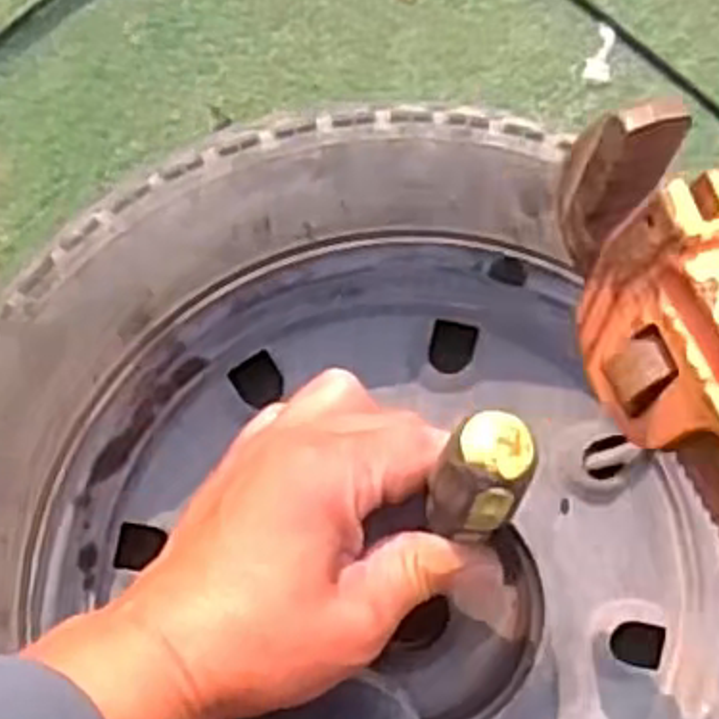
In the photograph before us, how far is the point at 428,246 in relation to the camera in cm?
51.7

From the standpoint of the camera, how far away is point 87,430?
0.490 metres

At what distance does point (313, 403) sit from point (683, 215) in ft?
0.581

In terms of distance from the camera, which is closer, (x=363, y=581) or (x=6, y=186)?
(x=363, y=581)

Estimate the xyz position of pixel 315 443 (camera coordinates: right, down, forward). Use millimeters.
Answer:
(-15, 29, 410)

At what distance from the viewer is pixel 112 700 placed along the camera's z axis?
36.9 cm

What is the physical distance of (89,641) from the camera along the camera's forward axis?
1.261 feet

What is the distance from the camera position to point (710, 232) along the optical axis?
1.033 ft

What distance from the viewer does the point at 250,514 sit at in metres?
0.404

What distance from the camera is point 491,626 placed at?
55.9 centimetres

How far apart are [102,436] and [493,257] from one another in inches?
7.25

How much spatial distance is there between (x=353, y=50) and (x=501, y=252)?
141 mm

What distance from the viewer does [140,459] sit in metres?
0.529

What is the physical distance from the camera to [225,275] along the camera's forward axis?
1.629 feet

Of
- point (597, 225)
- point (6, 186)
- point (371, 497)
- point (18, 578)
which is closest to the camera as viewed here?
point (597, 225)

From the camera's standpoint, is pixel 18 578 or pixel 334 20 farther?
pixel 334 20

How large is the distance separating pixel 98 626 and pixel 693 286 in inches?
8.61

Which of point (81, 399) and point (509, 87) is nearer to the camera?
point (81, 399)

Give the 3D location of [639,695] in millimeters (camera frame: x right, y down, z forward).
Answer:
(134, 161, 567)

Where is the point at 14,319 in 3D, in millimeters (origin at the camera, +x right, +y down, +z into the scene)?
(-142, -16, 487)

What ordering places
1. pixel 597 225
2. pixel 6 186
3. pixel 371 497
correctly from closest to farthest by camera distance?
pixel 597 225 → pixel 371 497 → pixel 6 186

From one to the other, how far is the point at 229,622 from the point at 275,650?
0.059 feet
